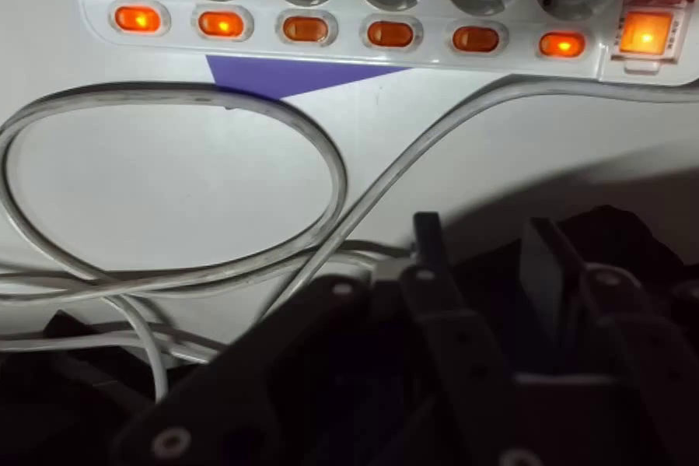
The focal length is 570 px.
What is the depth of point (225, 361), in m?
0.097
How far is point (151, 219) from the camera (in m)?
0.379
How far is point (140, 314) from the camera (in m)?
0.415
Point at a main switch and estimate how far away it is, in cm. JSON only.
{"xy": [647, 32], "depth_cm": 27.3}
